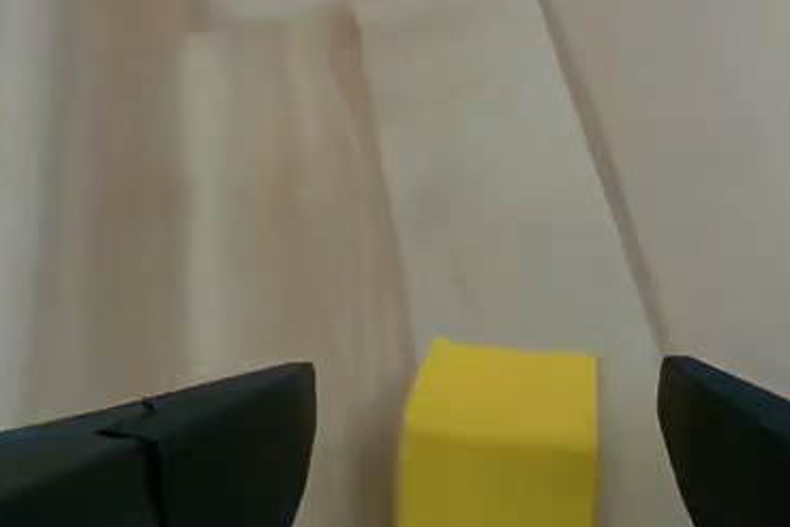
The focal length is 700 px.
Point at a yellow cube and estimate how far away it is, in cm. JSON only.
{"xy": [499, 461], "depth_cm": 10.6}
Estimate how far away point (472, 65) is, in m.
0.163
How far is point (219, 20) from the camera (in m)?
0.181
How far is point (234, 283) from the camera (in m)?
0.147
